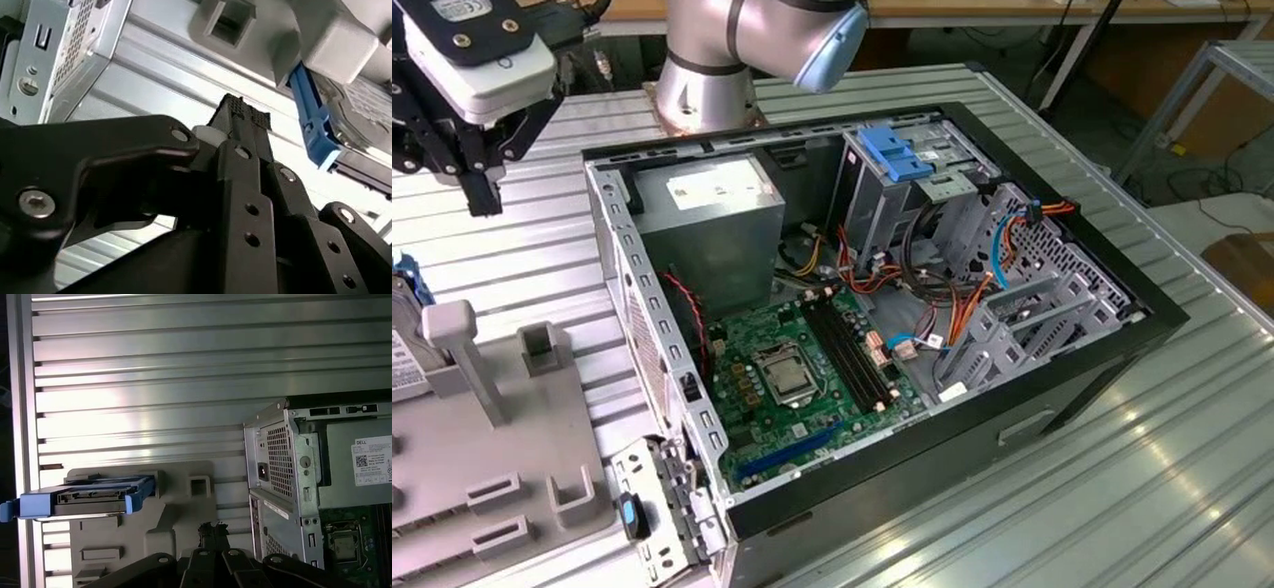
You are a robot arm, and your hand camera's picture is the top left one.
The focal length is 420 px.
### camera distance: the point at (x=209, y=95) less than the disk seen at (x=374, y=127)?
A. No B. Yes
A

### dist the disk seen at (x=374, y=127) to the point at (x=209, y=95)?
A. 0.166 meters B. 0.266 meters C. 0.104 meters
A

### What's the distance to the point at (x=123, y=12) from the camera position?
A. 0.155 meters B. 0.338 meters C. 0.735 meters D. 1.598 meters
B

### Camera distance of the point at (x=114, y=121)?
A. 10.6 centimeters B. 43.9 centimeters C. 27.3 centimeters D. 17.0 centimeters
A

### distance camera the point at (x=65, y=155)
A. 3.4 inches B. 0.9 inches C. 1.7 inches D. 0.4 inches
A

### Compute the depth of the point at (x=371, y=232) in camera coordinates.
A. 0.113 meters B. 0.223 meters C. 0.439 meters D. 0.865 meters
A

